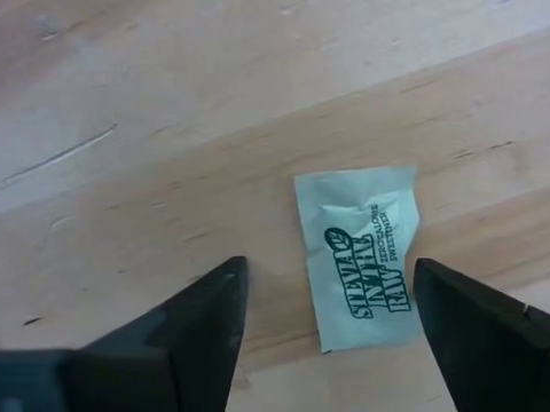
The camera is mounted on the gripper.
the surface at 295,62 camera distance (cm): 8.8
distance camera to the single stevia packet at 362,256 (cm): 10.6
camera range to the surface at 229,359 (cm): 8.8
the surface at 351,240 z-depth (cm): 10.4
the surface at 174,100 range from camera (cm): 9.0
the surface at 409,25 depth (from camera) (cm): 8.6
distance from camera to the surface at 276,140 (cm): 9.5
